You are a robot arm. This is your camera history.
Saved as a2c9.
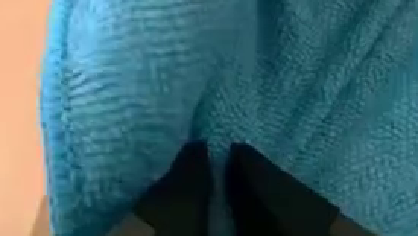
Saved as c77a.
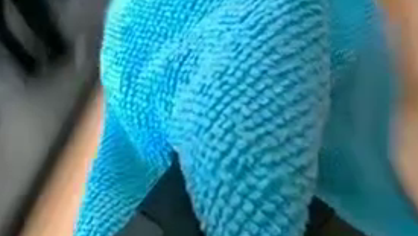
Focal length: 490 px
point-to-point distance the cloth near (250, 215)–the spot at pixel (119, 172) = 4.5 centimeters
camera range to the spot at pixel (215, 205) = 7.4 centimeters
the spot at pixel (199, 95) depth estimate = 8.4 centimeters
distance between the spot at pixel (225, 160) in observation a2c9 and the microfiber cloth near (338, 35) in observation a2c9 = 4.3 centimeters
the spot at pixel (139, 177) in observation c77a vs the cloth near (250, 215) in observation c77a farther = the spot at pixel (139, 177) in observation c77a
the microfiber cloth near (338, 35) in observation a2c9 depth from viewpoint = 12.0 centimeters
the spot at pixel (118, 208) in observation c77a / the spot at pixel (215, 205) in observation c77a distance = 3.8 centimeters
